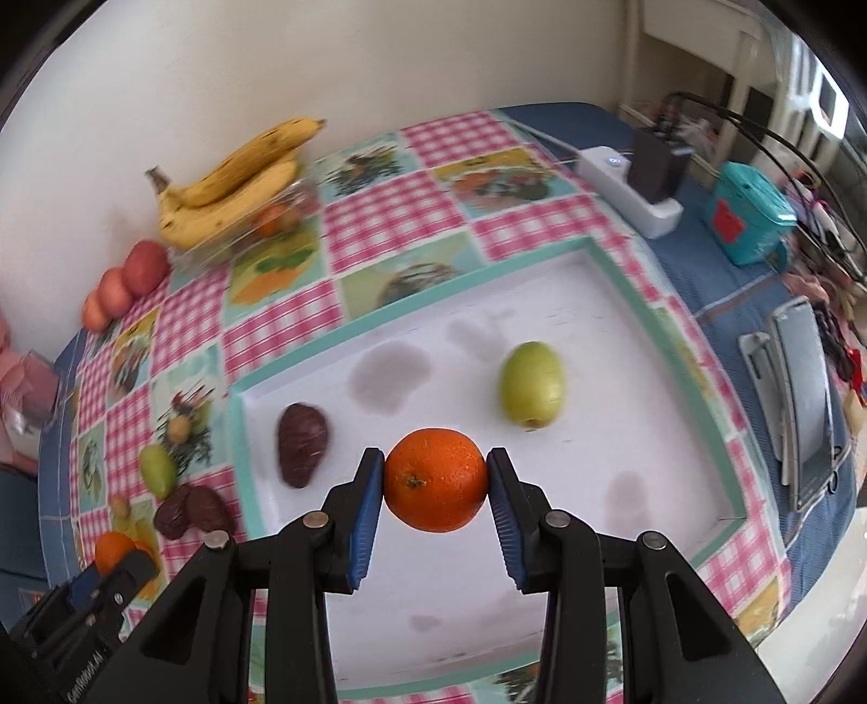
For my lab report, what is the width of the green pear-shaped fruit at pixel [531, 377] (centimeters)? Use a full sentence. The real width of the green pear-shaped fruit at pixel [531, 377] is roughly 3.7 cm.
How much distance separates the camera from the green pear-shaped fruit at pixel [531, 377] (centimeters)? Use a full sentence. In this image, the depth of the green pear-shaped fruit at pixel [531, 377] is roughly 17.3 cm.
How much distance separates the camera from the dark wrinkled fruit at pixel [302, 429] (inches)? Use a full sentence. The depth of the dark wrinkled fruit at pixel [302, 429] is 7.6 in.
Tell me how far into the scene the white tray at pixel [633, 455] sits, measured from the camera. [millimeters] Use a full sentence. The z-distance from the camera to the white tray at pixel [633, 455] is 178 mm.
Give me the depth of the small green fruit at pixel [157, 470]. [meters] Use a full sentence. From the lens, the small green fruit at pixel [157, 470] is about 0.201 m away.
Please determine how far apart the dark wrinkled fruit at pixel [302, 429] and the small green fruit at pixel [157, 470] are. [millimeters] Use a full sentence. distance from the dark wrinkled fruit at pixel [302, 429] to the small green fruit at pixel [157, 470] is roughly 159 mm
